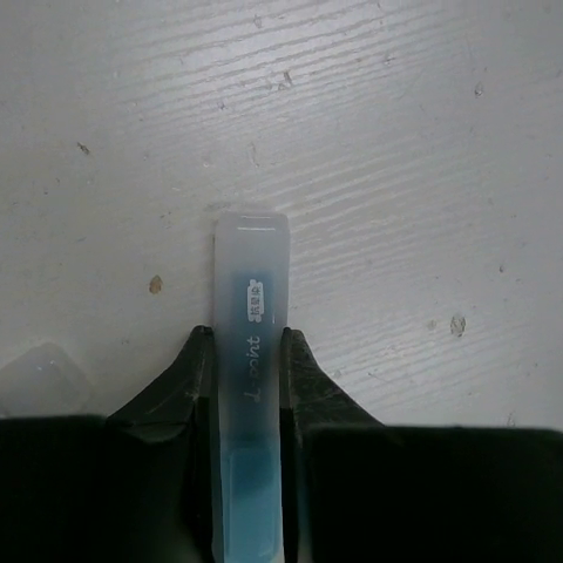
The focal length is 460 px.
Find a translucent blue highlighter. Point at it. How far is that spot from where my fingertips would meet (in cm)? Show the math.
Where the fingertips would meet: at (259, 338), depth ≈ 14.9 cm
Translucent blue highlighter: at (252, 243), depth ≈ 15.0 cm
Forward = object depth − fingertip depth = 15.0 − 14.9 = 0.1 cm
Right of the fingertips ≈ -0.2 cm
Down from the fingertips ≈ -3.1 cm
Total distance = √(forward² + right² + down²) = √(0.1² + (-0.2)² + (-3.1)²) = 3.1 cm
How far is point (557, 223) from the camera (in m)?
0.171
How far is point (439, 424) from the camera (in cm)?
3.4
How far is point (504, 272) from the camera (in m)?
0.170
